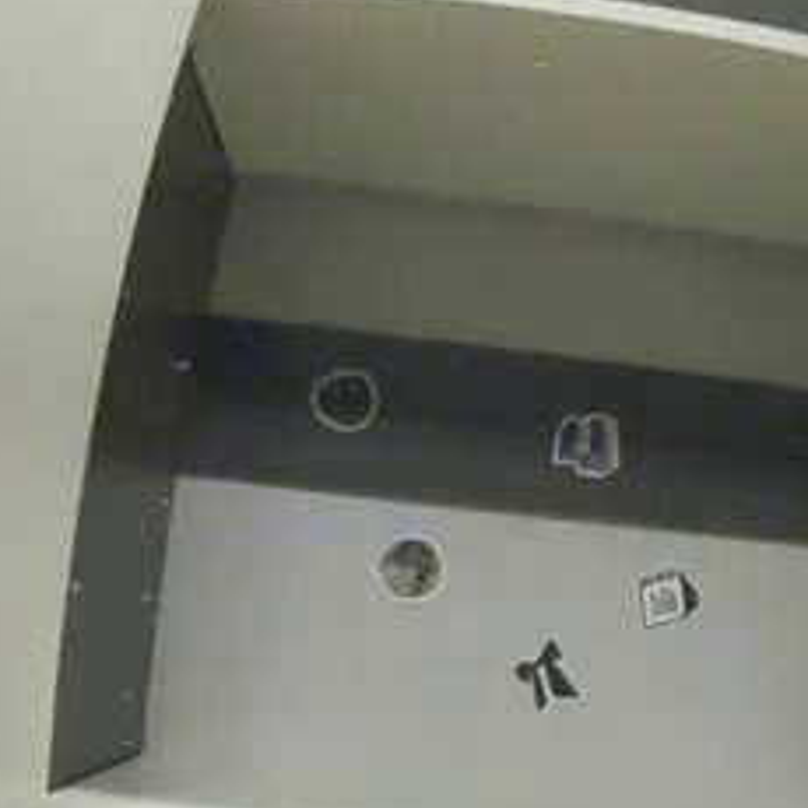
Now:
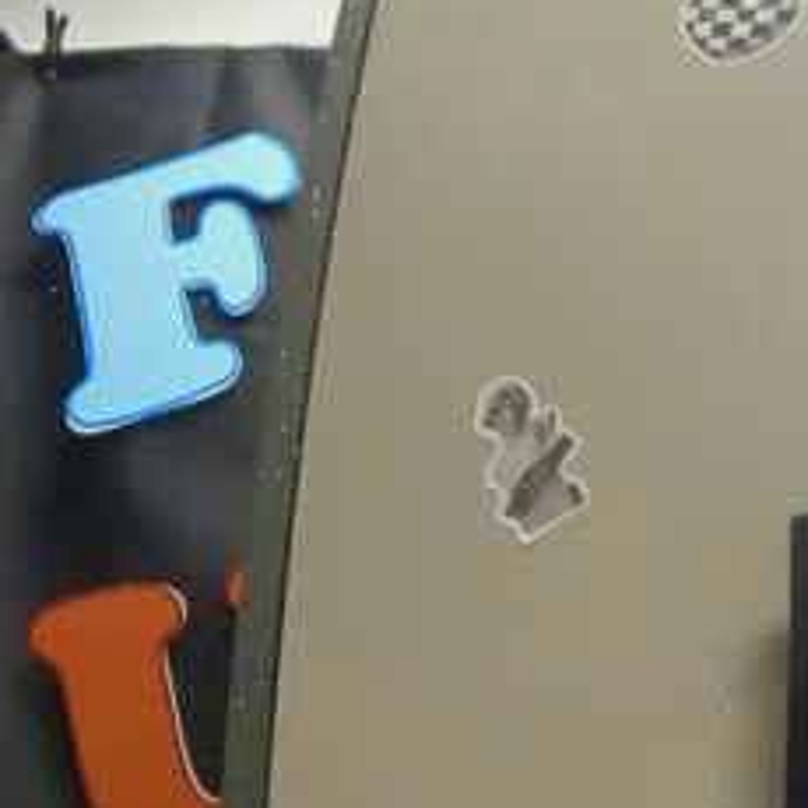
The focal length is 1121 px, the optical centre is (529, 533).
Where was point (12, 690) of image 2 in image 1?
out of view
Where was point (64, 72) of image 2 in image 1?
out of view
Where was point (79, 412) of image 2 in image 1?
out of view
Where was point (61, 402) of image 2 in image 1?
out of view
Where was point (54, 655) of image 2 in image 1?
out of view
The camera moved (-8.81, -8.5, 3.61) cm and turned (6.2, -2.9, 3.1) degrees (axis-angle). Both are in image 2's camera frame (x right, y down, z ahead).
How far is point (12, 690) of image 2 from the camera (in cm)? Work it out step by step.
In image 1: out of view, so can't triangulate
Depth by eye ≈ 90.2 cm
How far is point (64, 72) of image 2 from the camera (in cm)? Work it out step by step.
In image 1: out of view, so can't triangulate
Depth by eye ≈ 107.6 cm
